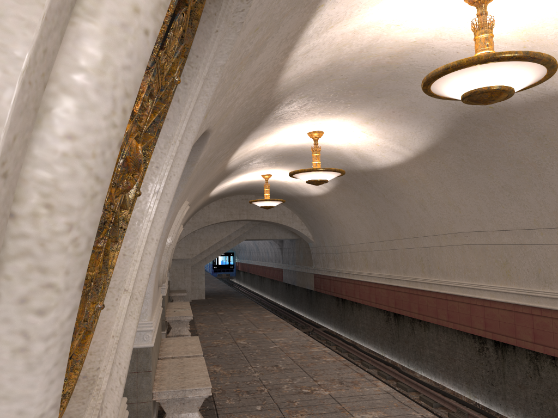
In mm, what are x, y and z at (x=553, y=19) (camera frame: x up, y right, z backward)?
(1684, 2438, -4286)

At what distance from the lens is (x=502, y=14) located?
4.36 meters

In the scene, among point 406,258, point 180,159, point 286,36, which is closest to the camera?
point 180,159

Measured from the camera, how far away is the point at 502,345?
8252 millimetres

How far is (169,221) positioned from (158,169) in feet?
12.1

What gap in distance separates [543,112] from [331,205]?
8.85 metres

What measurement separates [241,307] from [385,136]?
9872 mm

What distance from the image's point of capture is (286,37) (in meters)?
3.27

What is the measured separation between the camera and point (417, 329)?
11167mm

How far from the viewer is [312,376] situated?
7304 millimetres

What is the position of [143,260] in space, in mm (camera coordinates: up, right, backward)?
(-137, -358, -1273)

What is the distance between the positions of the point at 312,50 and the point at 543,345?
5.81 m

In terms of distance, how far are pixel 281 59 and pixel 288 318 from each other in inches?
698

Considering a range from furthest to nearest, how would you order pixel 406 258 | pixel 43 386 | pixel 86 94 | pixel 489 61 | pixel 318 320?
pixel 318 320
pixel 406 258
pixel 489 61
pixel 43 386
pixel 86 94

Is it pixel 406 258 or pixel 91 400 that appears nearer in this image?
pixel 91 400

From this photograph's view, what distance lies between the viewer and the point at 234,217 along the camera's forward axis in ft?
58.5

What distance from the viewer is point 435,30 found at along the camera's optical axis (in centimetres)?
469

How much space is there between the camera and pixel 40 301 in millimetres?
290

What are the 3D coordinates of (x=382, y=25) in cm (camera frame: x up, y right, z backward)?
(166, 93, -437)

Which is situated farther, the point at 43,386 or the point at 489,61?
the point at 489,61

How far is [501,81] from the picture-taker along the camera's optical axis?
12.0 feet

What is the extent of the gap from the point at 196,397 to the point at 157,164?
4.39 metres

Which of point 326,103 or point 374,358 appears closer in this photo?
point 326,103
